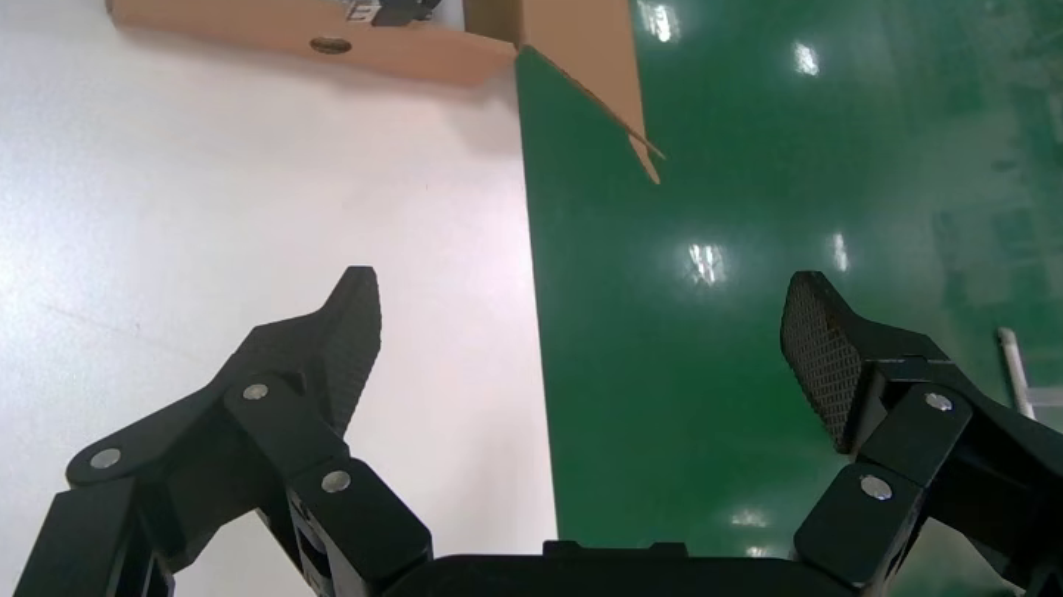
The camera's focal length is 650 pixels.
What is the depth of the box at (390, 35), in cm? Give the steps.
Real span ≈ 24.7 cm
Endpoints: (189, 35), (633, 35)
Span in the image = 633 − 189 = 444 px
Depth = focal length × real span / span in the image = 650 × 24.7 / 444 = 36.2 cm
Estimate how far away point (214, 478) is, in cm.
9.7
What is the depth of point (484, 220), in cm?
34.2
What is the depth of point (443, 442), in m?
0.311
